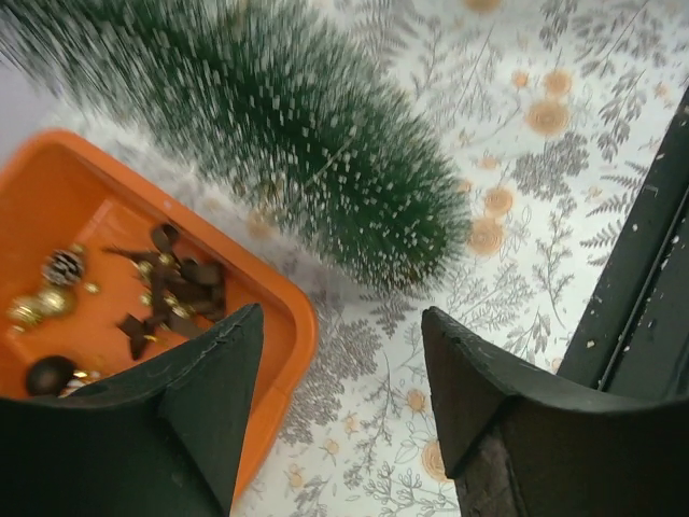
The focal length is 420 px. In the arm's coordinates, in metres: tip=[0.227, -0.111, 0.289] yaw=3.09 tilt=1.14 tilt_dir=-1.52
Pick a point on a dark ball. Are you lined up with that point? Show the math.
Dark ball: pixel (51, 374)
Spot straight below the gripper: (400, 356)
Error right in the picture ~ -0.355 m
Error up in the picture ~ -0.022 m
Picture right, in the arm's axes = (cos(yaw), sin(yaw)) = (cos(3.09), sin(3.09)) = (-0.999, 0.052)
Picture up, in the arm's axes = (-sin(yaw), cos(yaw)) = (-0.052, -0.999)
Move = error right * picture right + error up * picture up = -0.355 * (-0.999, 0.052) + (-0.022) * (-0.052, -0.999) = (0.356, 0.004) m
Target = tip + move = (0.227, -0.111) + (0.356, 0.004) = (0.583, -0.107) m
Length of the move = sqrt(0.356**2 + 0.004**2) = 0.356 m
Lined up (within 0.02 m)? 0.356 >= 0.02, so no
